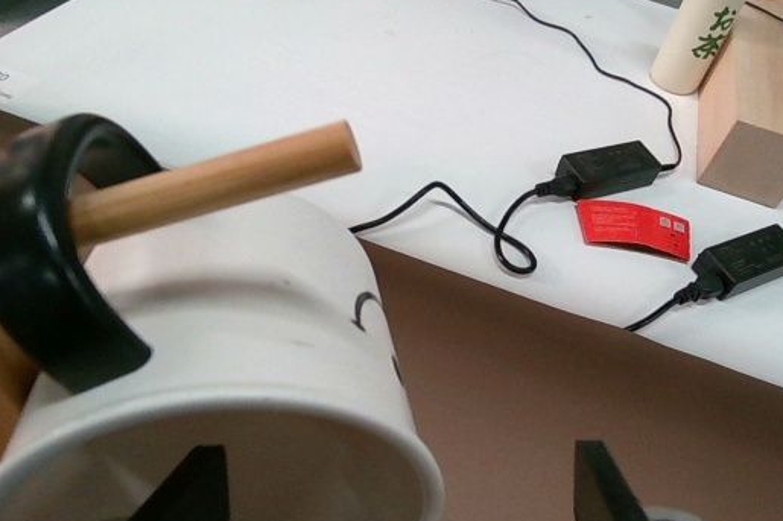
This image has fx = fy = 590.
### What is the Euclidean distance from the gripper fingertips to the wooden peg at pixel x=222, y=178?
Something like 98mm.

